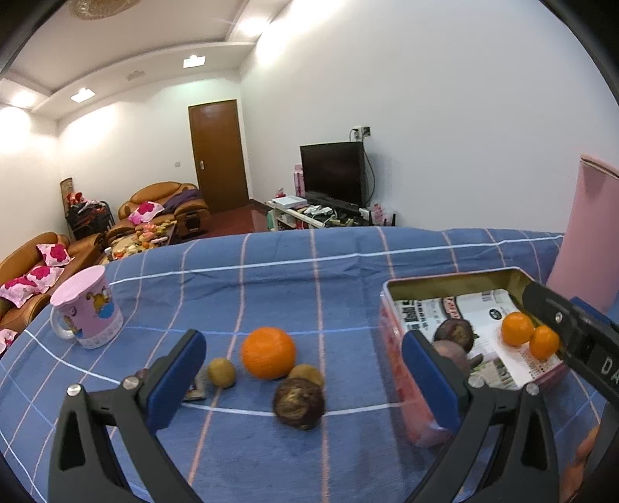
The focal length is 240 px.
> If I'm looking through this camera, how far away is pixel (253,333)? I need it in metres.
0.19
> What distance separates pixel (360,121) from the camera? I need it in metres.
1.42
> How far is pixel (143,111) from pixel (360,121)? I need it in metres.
3.76
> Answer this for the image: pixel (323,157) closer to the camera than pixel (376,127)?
Nope
